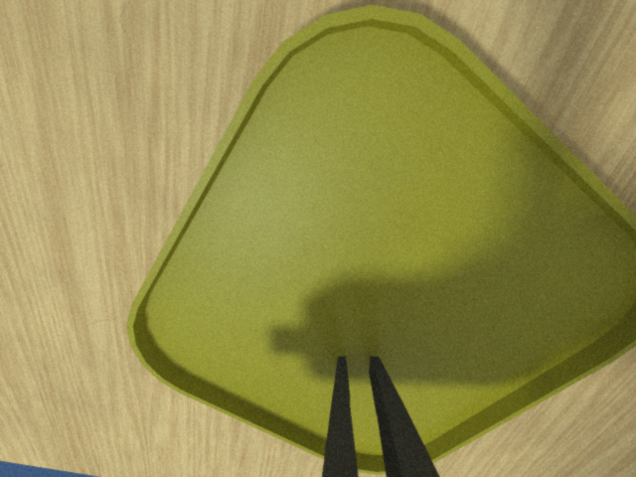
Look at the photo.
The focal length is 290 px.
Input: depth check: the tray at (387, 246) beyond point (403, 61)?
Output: Yep.
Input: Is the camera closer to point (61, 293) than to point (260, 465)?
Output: Yep.
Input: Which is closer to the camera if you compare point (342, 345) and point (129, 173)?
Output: Point (129, 173).
